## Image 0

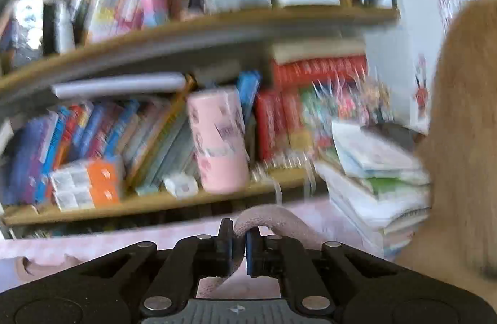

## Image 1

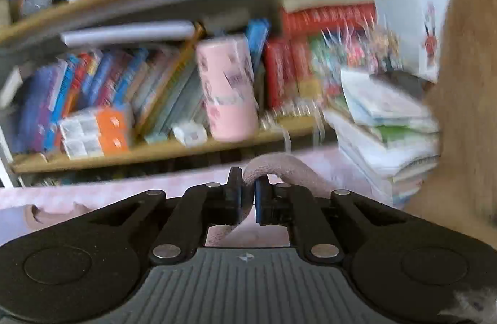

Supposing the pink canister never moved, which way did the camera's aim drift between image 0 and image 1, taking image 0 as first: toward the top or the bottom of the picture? The bottom
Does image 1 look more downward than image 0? Yes
